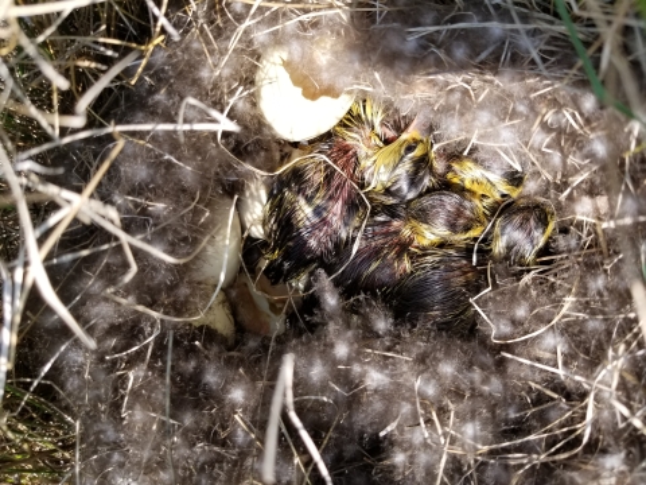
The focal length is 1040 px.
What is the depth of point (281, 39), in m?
0.430
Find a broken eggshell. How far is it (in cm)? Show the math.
Position in the image: (296, 97)
Edges: (260, 65), (330, 128)
Size in pixels = √((330 - 260)² + (128 - 65)²) = 94 px
Real size ≈ 3.9 cm
Distance = focal length × real size / size in pixels = 1040 × 3.9 / 94 = 43.1 cm
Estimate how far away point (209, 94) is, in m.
0.432
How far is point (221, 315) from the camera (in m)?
0.446
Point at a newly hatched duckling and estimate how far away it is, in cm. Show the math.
Position in the image: (337, 189)
Edges: (265, 270), (415, 131)
Size in pixels = √((415 - 265)² + (270 - 131)²) = 205 px
Real size ≈ 8.7 cm
Distance = focal length × real size / size in pixels = 1040 × 8.7 / 205 = 44.1 cm
